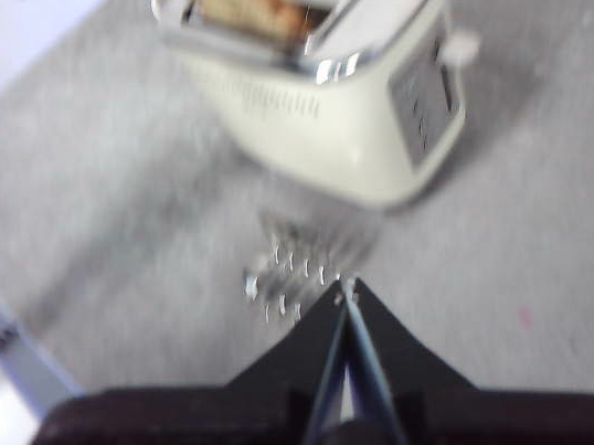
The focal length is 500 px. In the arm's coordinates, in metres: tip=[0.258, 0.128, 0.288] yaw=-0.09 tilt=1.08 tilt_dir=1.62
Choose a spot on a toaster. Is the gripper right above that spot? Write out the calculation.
Toaster: pixel (351, 110)
Spot straight below the gripper: below the picture
Gap right in the picture ≈ -0.028 m
Gap up in the picture ≈ 0.222 m
Picture right, in the arm's axes = (cos(yaw), sin(yaw)) = (cos(-0.09), sin(-0.09)) = (0.996, -0.090)
Picture up, in the arm's axes = (-sin(yaw), cos(yaw)) = (0.090, 0.996)
Move = gap right × picture right + gap up × picture up = -0.028 × (0.996, -0.090) + 0.222 × (0.090, 0.996) = (-0.008, 0.224) m
Goal = tip + move = (0.258, 0.128) + (-0.008, 0.224) = (0.250, 0.352) m
Length of the move = √((-0.008)² + 0.224²) = 0.224 m
Lined up (within 0.02 m)? 0.224 ≥ 0.02, so no
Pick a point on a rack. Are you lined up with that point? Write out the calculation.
Rack: pixel (306, 264)
Spot straight below the gripper: below the picture
Gap right in the picture ≈ -0.108 m
Gap up in the picture ≈ 0.195 m
Picture right, in the arm's axes = (cos(yaw), sin(yaw)) = (cos(-0.09), sin(-0.09)) = (0.996, -0.090)
Picture up, in the arm's axes = (-sin(yaw), cos(yaw)) = (0.090, 0.996)
Move = gap right × picture right + gap up × picture up = -0.108 × (0.996, -0.090) + 0.195 × (0.090, 0.996) = (-0.090, 0.204) m
Goal = tip + move = (0.258, 0.128) + (-0.090, 0.204) = (0.168, 0.332) m
Length of the move = √((-0.090)² + 0.204²) = 0.223 m
Lined up (within 0.02 m)? 0.223 ≥ 0.02, so no
